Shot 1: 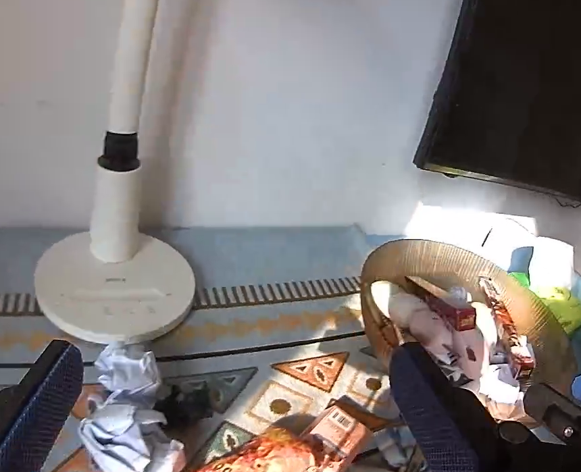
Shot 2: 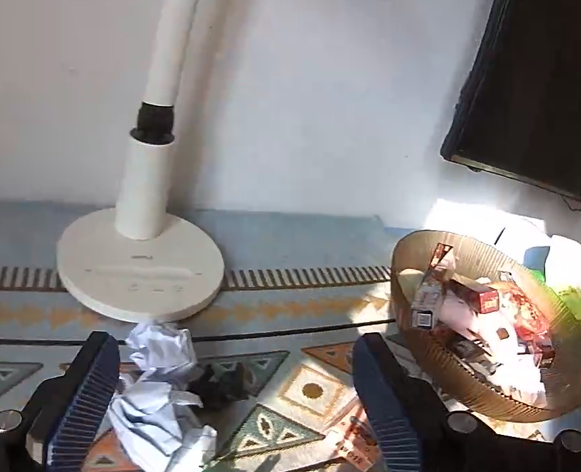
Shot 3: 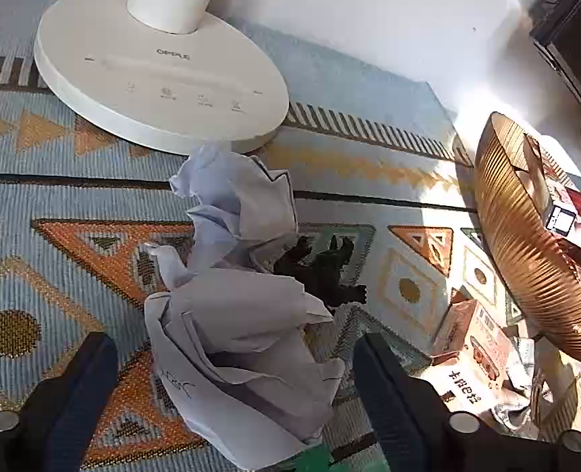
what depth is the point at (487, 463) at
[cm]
6.3 cm

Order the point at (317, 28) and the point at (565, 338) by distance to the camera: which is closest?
The point at (565, 338)

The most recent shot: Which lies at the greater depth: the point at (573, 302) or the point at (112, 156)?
The point at (573, 302)

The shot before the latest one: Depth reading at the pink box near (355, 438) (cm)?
27.6 cm

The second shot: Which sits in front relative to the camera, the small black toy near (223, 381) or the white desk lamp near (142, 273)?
The small black toy

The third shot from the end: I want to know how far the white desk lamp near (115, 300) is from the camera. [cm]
34.2 cm

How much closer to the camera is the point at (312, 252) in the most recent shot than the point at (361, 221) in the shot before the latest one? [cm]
37.3 cm

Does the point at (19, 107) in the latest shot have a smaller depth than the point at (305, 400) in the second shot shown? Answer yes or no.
Yes

